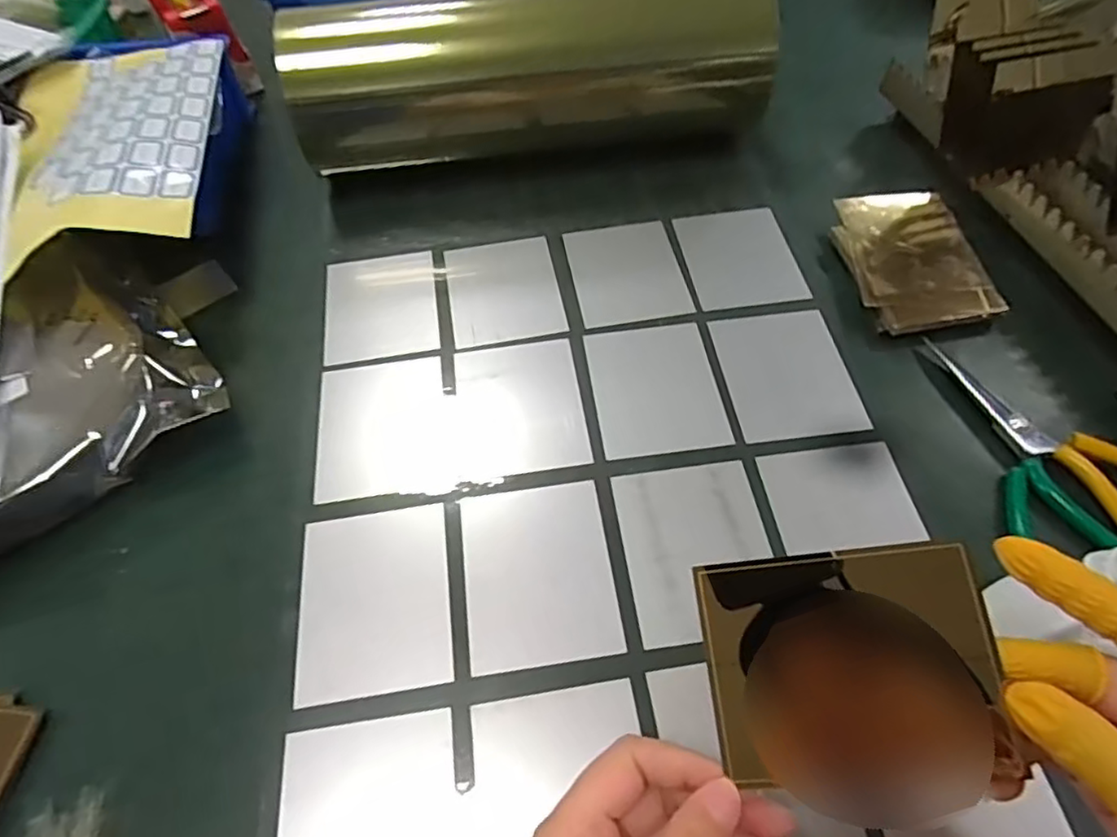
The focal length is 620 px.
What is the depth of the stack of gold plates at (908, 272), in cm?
44.8
